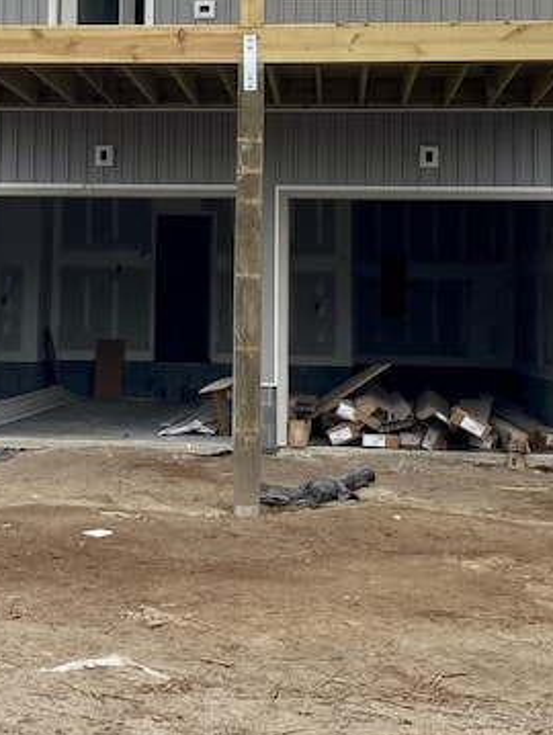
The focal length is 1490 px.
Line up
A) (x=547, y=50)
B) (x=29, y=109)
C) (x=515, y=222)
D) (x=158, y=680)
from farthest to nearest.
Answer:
(x=515, y=222), (x=29, y=109), (x=547, y=50), (x=158, y=680)

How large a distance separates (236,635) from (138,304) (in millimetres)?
12678

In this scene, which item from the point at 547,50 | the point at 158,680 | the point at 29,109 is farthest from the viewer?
the point at 29,109

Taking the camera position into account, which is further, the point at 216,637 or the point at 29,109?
the point at 29,109

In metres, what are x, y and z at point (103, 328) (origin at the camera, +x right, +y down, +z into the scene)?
(-2.33, -0.52, 20.09)

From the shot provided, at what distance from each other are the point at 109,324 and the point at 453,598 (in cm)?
1187

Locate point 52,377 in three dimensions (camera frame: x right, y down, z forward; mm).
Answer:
(-3000, 144, 19989)

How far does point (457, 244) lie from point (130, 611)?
40.6ft

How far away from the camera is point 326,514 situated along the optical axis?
37.5 feet

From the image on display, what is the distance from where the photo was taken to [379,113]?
14.1 m

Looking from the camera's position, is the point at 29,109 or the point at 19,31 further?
the point at 29,109

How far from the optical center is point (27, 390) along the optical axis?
19.4 metres

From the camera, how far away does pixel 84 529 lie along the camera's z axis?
10.7 meters

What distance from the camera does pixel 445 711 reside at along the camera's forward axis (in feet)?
21.4

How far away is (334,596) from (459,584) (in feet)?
2.99

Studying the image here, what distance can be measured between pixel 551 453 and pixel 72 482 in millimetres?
4777

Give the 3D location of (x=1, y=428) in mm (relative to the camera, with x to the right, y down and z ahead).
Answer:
(-2837, 637, 15400)

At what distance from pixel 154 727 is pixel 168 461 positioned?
7520 millimetres

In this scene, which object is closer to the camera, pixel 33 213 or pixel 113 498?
pixel 113 498

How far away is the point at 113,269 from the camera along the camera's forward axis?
20.1 meters

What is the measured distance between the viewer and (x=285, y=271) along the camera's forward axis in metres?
14.2

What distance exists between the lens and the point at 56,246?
2002 cm

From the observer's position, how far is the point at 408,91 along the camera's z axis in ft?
42.9
